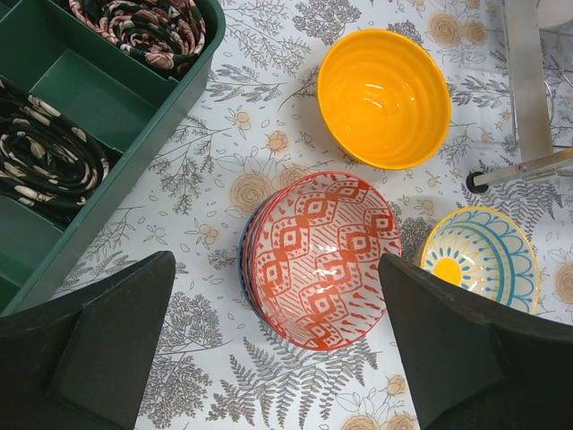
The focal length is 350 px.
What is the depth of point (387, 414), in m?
0.319
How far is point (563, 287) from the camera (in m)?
0.382
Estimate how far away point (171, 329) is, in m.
0.285
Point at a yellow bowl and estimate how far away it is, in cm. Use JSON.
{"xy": [385, 103], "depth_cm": 33.6}
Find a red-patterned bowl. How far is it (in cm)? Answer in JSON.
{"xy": [327, 228], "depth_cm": 27.7}
